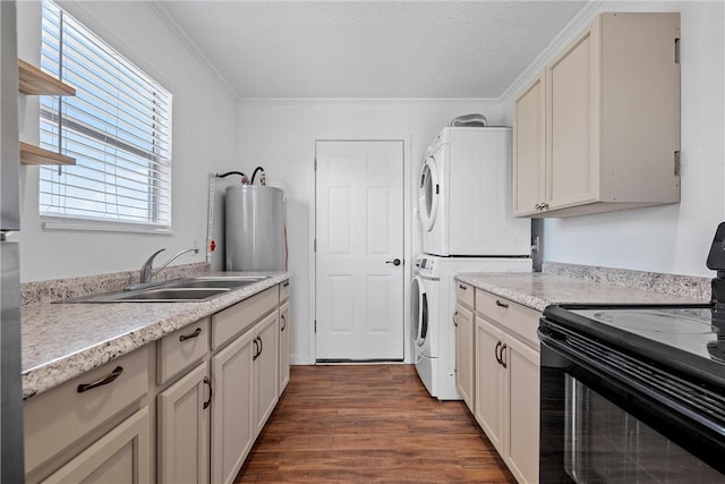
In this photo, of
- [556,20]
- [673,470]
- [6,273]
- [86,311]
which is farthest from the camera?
[556,20]

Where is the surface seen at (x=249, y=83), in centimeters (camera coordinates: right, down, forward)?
(-94, -132, 288)

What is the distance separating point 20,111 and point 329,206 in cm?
223

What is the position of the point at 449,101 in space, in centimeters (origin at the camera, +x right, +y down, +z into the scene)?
(80, -130, 320)

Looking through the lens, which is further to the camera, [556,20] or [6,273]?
[556,20]

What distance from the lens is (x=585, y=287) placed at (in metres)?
1.68

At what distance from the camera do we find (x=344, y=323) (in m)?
3.23

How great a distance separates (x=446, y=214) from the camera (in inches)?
97.3

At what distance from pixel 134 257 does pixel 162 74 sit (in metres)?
1.09

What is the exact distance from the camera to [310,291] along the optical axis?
3221mm

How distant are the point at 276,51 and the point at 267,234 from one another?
1.32 m

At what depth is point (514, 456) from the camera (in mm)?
1514

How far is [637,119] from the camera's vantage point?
1.40m

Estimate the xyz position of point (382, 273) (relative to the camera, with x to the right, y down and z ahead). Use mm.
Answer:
(185, 295, 3217)

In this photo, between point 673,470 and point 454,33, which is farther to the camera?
point 454,33

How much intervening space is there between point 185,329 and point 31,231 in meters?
0.67

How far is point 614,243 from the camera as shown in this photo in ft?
5.90

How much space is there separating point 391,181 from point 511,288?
183 cm

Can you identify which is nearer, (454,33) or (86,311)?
(86,311)

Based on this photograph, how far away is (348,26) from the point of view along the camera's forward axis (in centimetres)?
210

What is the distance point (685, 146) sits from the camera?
54.6 inches

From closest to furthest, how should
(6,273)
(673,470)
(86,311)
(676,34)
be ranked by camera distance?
(6,273)
(673,470)
(86,311)
(676,34)

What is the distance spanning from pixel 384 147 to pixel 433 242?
1.09 meters
